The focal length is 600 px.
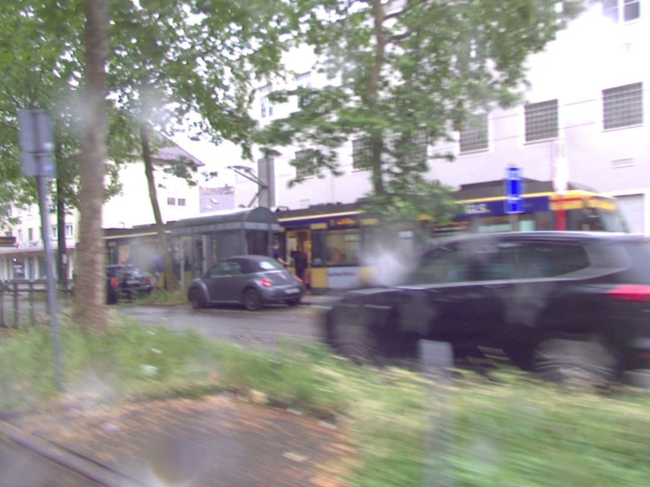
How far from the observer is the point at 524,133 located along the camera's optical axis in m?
23.6

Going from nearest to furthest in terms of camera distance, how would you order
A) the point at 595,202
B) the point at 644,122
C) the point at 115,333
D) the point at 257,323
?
the point at 115,333 → the point at 257,323 → the point at 595,202 → the point at 644,122

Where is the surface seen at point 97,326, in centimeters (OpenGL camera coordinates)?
(-263, -94, -703)

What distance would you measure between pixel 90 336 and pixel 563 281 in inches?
210

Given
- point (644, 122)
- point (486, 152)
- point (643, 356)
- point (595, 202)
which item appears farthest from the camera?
point (486, 152)

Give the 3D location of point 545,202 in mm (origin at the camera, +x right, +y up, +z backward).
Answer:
(5567, 1013, -14949)

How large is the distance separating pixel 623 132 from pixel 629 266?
1782cm

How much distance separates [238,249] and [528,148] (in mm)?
12050

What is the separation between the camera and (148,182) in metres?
56.9

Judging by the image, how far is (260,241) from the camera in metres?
22.4

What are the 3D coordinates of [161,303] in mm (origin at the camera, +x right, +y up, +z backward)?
(-5307, -1896, -19732)

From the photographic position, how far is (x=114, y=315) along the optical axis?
803cm

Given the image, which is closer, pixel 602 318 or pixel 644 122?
pixel 602 318

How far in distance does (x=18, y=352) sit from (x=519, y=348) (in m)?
5.88

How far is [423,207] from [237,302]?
21.1 ft

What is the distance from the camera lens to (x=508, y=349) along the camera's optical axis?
6.13 meters

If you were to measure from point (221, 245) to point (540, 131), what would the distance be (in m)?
13.0

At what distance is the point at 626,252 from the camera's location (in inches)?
217

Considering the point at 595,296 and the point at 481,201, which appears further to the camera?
the point at 481,201

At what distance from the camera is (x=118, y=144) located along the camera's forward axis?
23.5m

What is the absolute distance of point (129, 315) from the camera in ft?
24.5

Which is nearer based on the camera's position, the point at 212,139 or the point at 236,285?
the point at 236,285

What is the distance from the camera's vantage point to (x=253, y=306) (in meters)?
16.2
